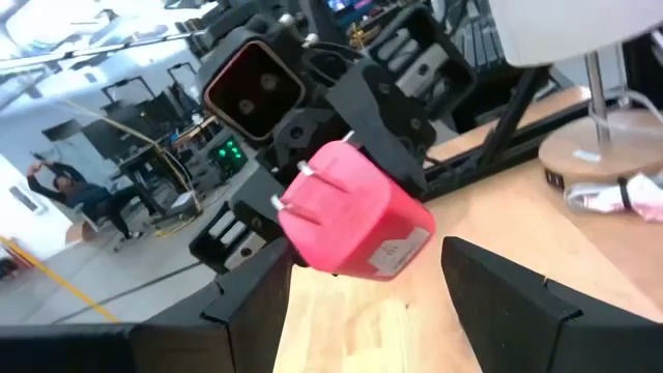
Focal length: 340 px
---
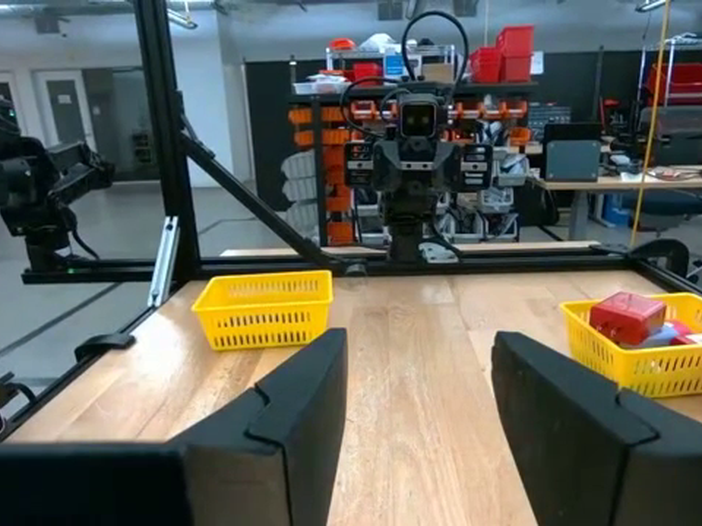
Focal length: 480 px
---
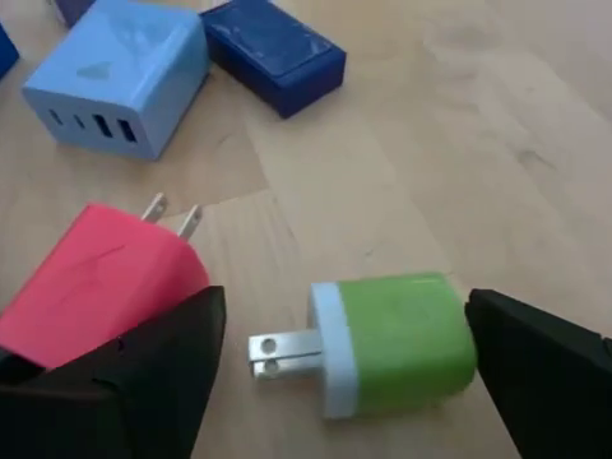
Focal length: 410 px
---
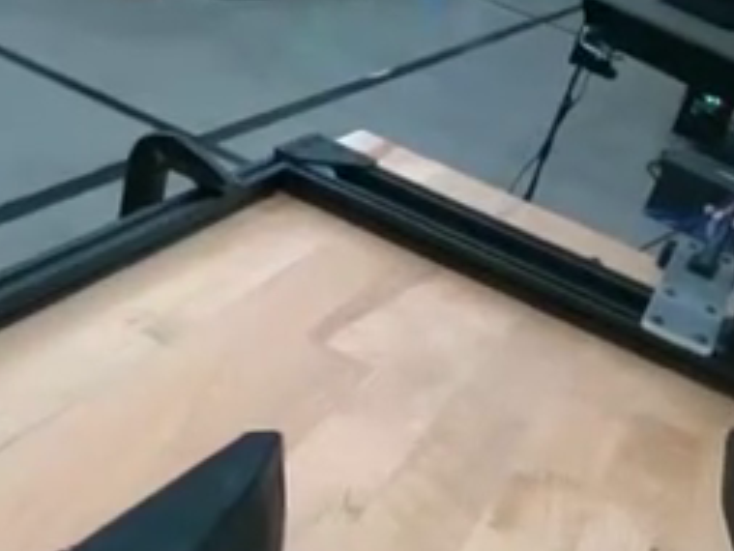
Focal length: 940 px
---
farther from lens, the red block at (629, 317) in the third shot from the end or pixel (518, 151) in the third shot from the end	pixel (518, 151) in the third shot from the end
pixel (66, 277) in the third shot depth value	0.096 m
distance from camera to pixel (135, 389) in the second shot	0.468 m
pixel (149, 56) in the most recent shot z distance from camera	3.311 m
